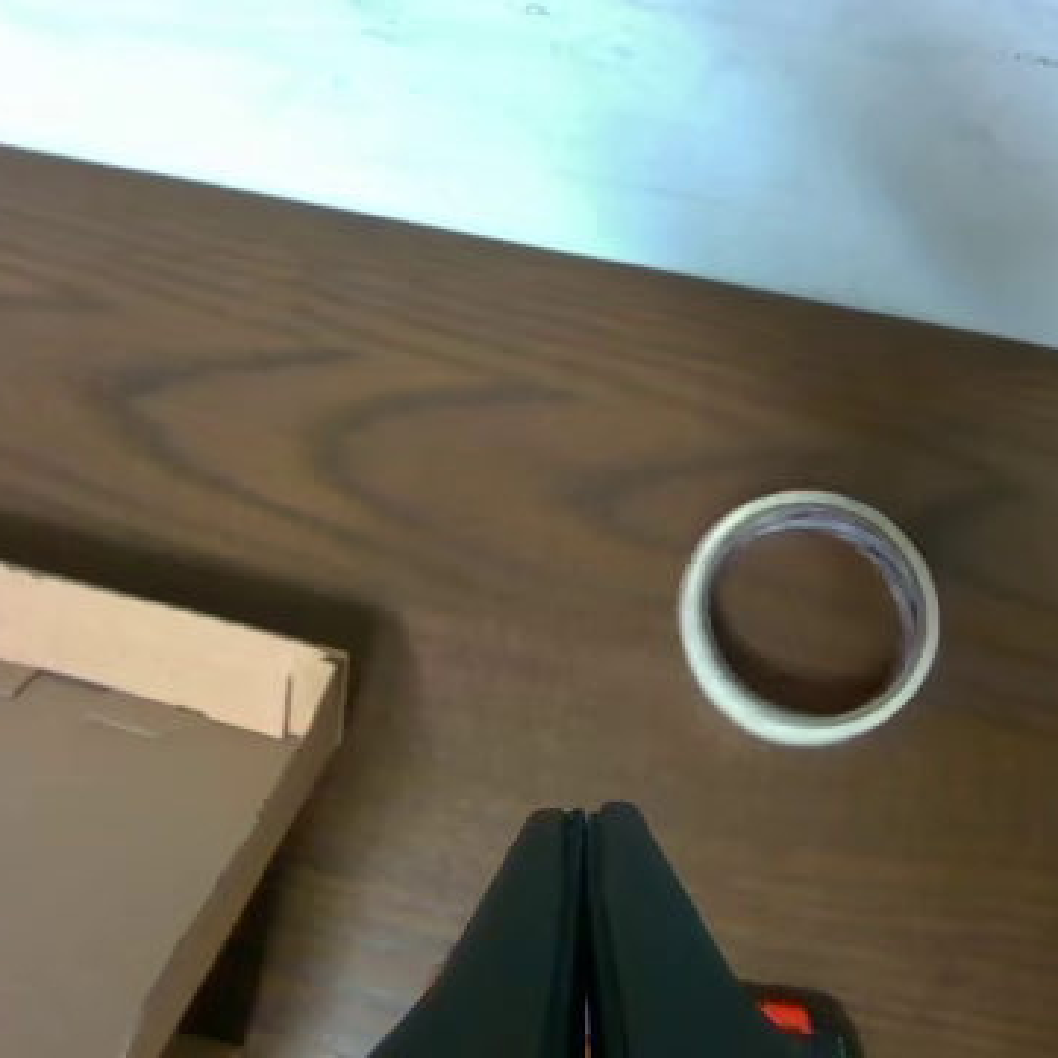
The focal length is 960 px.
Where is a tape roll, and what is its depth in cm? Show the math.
Location: (789, 512)
Endpoints: (680, 618), (938, 618)
Size in pixels = 938 - 680 = 258 px
Real size: about 9.9 cm
Depth = focal length * real size / size in pixels = 960 * 9.9 / 258 = 36.8 cm
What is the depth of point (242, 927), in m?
0.331
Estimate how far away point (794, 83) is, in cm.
32.9
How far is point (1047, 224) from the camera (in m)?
0.355
